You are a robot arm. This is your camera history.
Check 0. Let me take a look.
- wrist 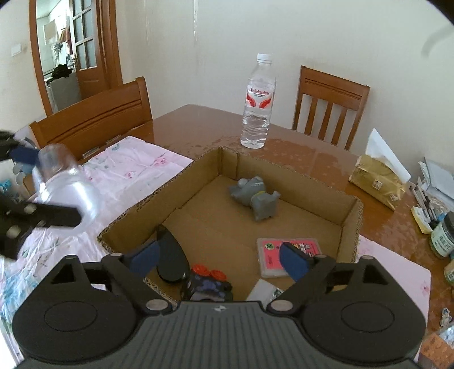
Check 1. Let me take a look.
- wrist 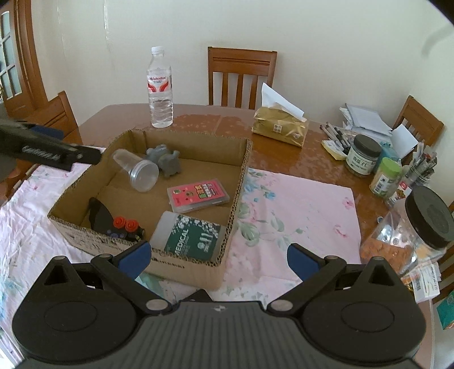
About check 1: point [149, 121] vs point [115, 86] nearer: Point [149, 121].
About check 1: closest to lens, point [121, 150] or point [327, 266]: Point [327, 266].
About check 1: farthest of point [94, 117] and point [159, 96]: Point [94, 117].
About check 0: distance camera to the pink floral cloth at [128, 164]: 423 millimeters.
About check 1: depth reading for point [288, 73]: 1029 millimeters.
